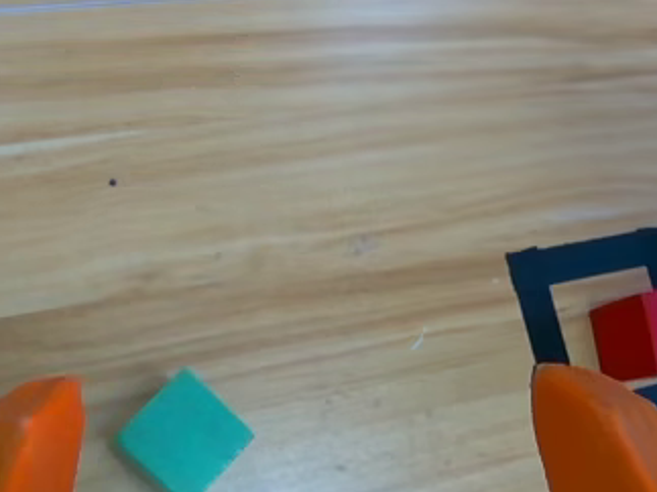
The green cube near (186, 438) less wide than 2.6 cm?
No
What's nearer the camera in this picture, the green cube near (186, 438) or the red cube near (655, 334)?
Measured from the camera, the closer of the green cube near (186, 438) and the red cube near (655, 334) is the green cube.
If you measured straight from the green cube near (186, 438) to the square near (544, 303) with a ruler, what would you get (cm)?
The direct distance between the green cube near (186, 438) and the square works out to 20.7 cm.
